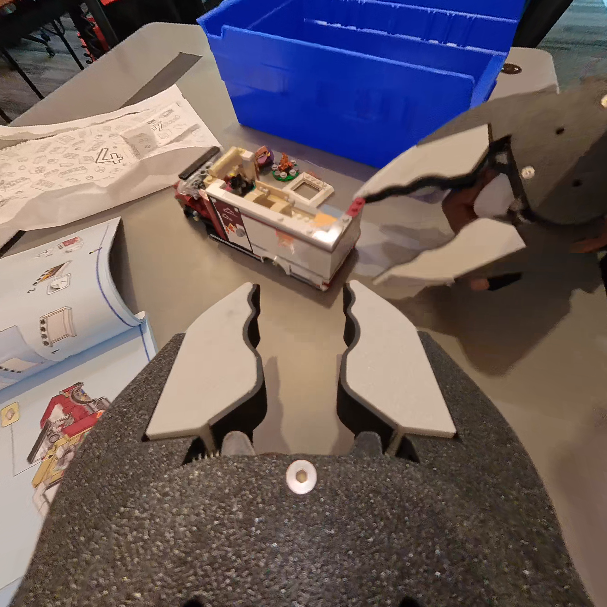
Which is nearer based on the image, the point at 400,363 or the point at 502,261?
the point at 400,363

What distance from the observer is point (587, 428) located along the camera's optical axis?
0.175 m

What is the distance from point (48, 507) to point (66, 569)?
19.7cm

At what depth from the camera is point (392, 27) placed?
0.341m

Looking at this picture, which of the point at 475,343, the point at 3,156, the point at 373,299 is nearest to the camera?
the point at 373,299

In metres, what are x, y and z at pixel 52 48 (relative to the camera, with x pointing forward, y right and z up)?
(2.590, -2.555, 2.593)

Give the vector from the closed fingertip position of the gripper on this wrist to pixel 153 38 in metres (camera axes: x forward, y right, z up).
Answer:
(0.354, -0.294, 0.508)

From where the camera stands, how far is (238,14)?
0.989 ft

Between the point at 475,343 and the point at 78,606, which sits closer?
the point at 78,606

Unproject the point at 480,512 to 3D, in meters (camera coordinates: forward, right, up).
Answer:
(0.045, 0.031, -0.037)

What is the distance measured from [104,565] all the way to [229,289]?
20.9cm

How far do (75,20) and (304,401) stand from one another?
8.440 feet

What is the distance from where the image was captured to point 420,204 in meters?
0.275

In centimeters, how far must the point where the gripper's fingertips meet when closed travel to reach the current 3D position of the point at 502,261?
12.2

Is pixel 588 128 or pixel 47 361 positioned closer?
pixel 588 128

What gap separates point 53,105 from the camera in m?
0.397

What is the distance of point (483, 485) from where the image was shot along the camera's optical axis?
0.170 ft

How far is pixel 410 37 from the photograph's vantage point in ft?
1.120

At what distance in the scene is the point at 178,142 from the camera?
0.336 meters

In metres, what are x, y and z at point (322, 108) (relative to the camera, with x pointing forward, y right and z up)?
(0.279, 0.021, 0.214)

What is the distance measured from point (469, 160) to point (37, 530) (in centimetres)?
35.7

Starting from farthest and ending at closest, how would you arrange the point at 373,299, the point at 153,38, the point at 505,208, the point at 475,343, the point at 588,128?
the point at 153,38, the point at 475,343, the point at 505,208, the point at 588,128, the point at 373,299

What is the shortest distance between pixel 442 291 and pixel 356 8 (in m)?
0.413

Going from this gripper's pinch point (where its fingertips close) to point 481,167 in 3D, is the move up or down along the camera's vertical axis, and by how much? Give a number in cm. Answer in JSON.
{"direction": "up", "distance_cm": 7.8}

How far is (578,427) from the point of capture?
0.176 m

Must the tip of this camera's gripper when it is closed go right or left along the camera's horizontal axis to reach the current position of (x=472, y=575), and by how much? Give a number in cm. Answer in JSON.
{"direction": "right", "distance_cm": 2.6}

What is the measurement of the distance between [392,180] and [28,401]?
12.51 inches
